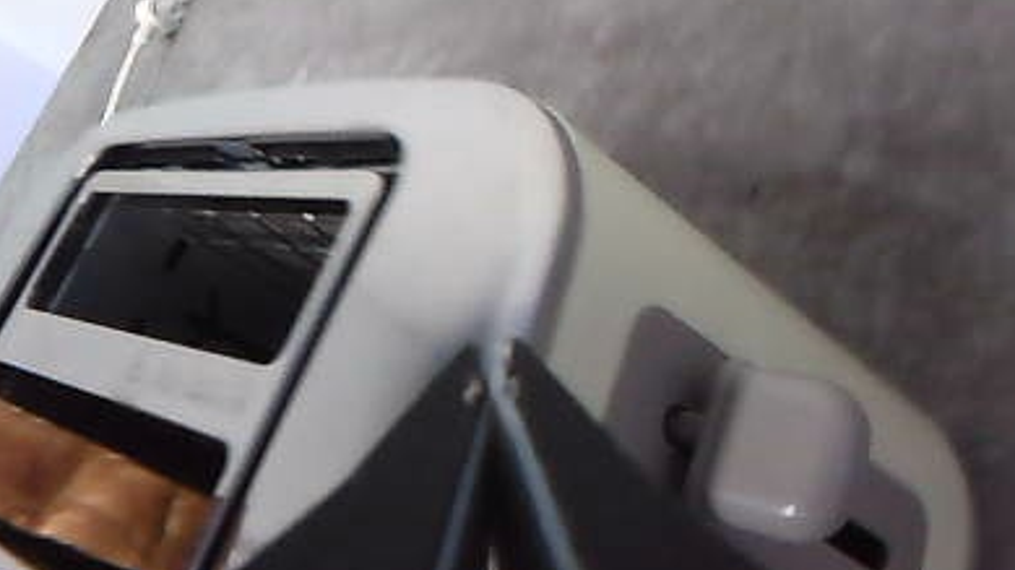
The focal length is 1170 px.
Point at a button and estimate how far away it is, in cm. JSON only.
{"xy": [779, 459], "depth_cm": 20.0}
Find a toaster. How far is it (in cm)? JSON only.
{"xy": [498, 230], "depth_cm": 20.8}
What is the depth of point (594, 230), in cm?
21.0
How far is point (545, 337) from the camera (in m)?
0.197
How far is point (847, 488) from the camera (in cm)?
19.5
